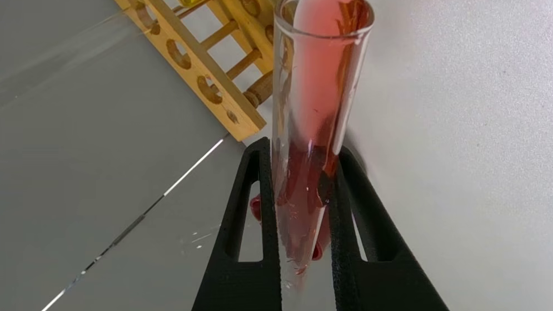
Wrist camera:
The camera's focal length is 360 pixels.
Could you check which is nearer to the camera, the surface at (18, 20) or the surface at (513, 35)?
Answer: The surface at (513, 35).
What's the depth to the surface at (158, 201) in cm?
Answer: 41.9 centimetres.
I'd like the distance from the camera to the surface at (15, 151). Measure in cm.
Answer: 35.8 centimetres.
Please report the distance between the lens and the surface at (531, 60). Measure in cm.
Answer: 18.8 centimetres.
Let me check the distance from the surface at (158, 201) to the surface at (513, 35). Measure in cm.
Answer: 36.9 centimetres.
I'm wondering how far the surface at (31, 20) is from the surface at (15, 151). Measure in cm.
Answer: 14.2 centimetres.
